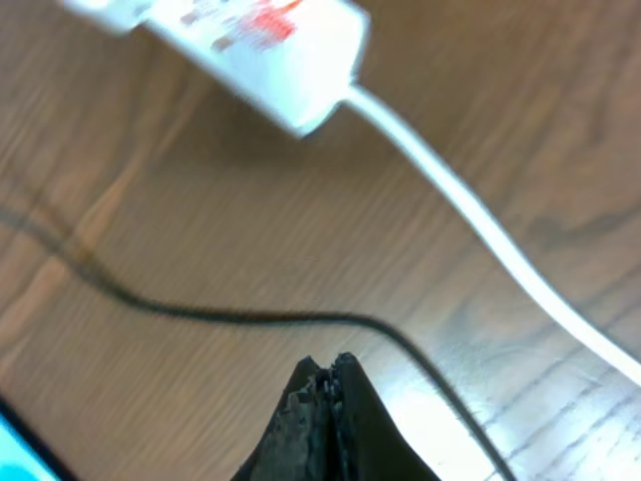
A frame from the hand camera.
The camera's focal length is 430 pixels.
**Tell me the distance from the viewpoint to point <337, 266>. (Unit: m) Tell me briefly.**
The distance from the camera to point <337, 266> is 0.234m.

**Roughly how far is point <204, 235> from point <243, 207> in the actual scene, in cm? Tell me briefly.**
The vector from point <204, 235> to point <243, 207> has a length of 2.8cm.

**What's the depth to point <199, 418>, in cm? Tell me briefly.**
From where the picture was taken, point <199, 418> is about 25.2cm away.

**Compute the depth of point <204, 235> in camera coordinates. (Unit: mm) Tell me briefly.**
Point <204, 235> lies at roughly 246mm from the camera.

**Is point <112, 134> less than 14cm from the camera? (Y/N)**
N

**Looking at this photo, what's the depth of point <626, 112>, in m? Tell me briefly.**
Point <626, 112> is at a depth of 0.206m.

